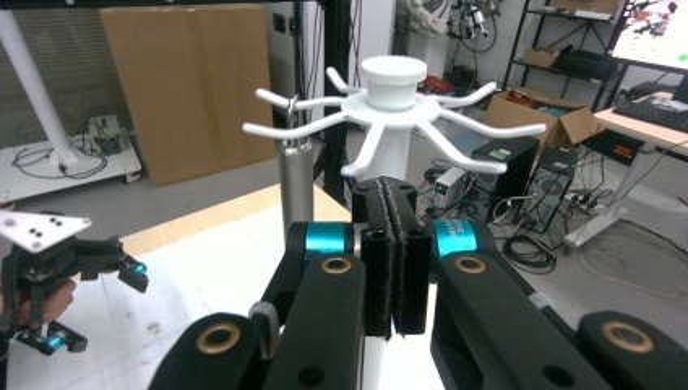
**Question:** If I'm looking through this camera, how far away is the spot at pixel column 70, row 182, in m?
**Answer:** 1.83

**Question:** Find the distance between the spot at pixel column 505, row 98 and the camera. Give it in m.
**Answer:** 2.73

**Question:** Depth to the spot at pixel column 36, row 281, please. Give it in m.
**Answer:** 0.36

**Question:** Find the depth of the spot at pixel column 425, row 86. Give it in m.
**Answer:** 3.04

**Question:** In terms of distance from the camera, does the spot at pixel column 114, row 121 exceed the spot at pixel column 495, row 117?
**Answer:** Nope.

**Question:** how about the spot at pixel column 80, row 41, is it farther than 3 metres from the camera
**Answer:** Nope.

